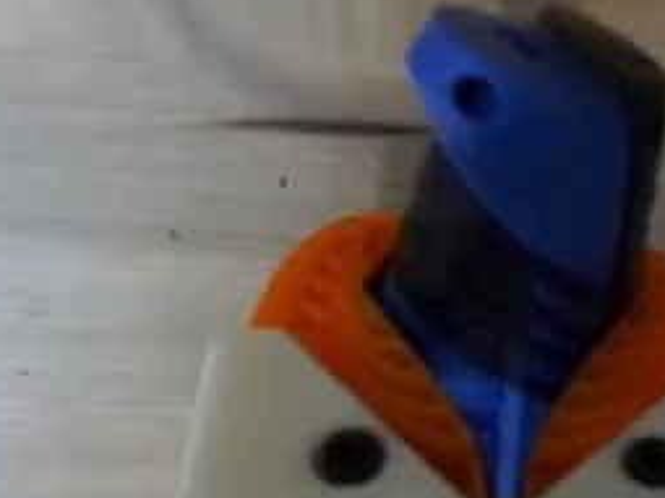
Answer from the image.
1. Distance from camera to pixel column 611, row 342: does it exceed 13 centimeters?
yep
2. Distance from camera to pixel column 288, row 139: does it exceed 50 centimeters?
nope
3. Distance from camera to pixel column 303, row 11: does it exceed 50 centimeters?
nope
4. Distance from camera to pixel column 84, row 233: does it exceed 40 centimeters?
nope
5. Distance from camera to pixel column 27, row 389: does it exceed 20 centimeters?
yep
